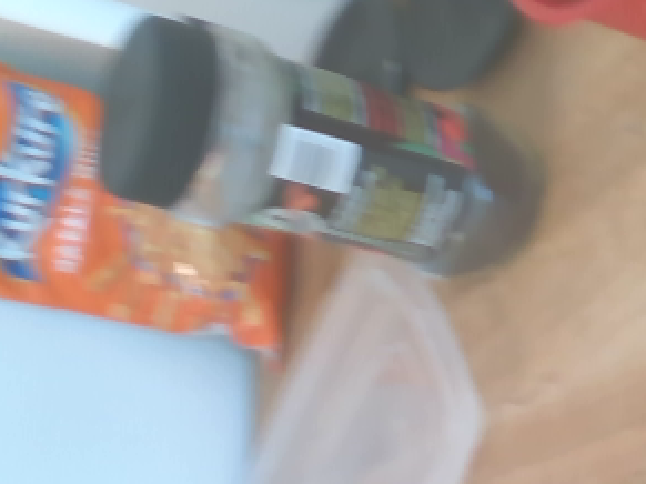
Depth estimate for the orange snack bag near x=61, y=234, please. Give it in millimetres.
about 686 millimetres
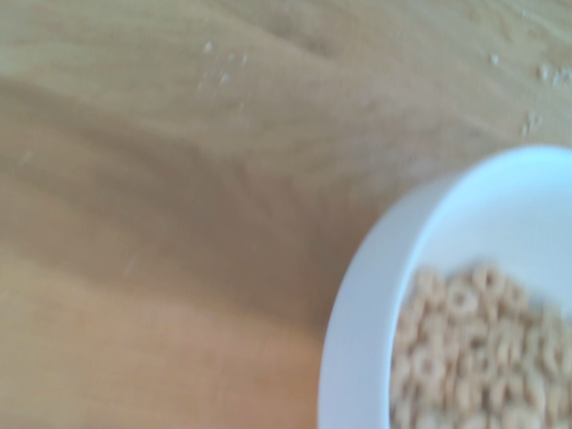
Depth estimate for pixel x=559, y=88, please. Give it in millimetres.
about 299 millimetres
